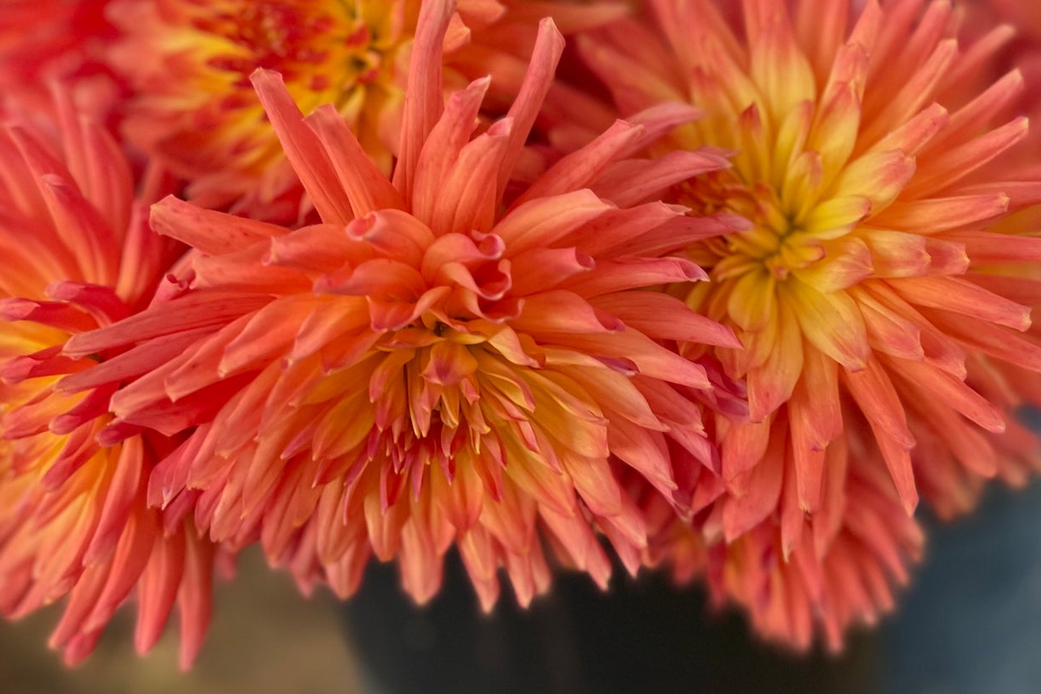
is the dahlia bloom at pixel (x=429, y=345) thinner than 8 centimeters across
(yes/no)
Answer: no
